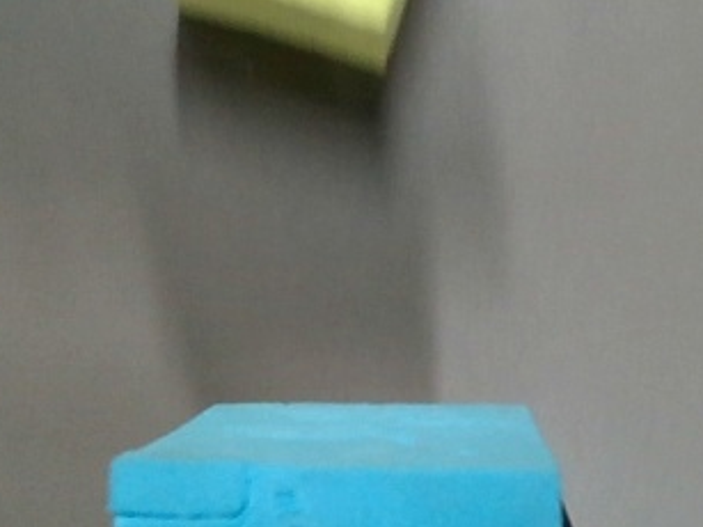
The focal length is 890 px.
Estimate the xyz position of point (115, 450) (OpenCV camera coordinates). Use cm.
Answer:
(-6.5, 5.1, 25.2)

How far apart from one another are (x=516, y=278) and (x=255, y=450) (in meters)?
0.133

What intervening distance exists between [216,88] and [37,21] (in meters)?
0.052

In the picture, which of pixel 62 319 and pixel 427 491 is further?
pixel 62 319

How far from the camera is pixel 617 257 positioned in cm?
24.3

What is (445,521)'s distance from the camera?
0.114m

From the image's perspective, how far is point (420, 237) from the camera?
0.803 ft

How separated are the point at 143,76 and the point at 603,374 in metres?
0.151

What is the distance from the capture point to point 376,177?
0.244 metres

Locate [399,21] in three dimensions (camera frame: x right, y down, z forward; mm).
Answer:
(13, -66, 240)

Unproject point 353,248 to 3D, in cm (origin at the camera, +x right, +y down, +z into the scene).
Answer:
(0.1, -0.4, 24.6)

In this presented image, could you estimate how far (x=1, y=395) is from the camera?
0.253 metres

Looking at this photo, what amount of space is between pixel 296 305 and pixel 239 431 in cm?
10.4

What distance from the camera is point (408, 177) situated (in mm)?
244

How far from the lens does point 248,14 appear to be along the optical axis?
22.2 centimetres

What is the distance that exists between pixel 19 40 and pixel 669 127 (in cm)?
18.0

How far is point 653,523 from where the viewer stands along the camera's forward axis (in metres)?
0.248

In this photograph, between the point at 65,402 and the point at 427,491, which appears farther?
the point at 65,402

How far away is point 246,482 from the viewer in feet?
0.387

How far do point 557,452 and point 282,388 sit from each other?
0.258 ft
